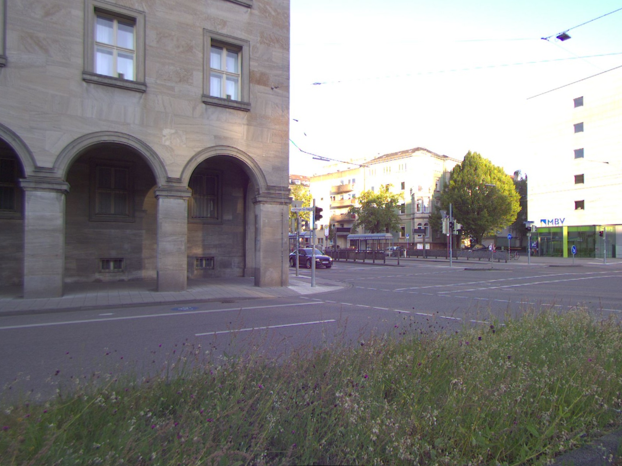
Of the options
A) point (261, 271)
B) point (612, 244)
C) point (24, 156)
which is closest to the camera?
point (24, 156)

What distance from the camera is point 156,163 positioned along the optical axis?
13144 mm

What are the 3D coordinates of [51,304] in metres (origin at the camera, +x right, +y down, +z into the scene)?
(-6.79, 1.81, 10.34)

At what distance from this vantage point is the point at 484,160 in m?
56.7

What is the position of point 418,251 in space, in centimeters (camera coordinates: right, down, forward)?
(1267, 204, 4471)

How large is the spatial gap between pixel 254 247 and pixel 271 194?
84.1 inches

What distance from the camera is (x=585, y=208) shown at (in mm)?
48428

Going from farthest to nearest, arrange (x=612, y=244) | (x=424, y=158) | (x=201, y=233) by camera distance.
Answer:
1. (x=424, y=158)
2. (x=612, y=244)
3. (x=201, y=233)

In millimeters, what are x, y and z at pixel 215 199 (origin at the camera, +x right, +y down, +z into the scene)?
(-4370, -1457, 17720)

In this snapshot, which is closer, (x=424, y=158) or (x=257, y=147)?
(x=257, y=147)

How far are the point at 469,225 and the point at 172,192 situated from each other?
193 feet

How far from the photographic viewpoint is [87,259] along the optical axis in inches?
598

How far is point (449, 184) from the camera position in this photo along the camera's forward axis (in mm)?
57242

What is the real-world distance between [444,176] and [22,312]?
65.2 metres

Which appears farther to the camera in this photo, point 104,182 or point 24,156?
point 104,182

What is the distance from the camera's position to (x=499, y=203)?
54815mm

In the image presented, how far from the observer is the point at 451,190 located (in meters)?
55.0

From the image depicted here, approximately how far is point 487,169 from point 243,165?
2016 inches

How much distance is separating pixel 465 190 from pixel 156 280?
49.6 meters

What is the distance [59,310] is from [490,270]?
20256 millimetres

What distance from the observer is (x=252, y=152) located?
1476 centimetres

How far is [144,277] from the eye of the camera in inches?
632

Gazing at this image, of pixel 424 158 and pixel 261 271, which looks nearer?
pixel 261 271
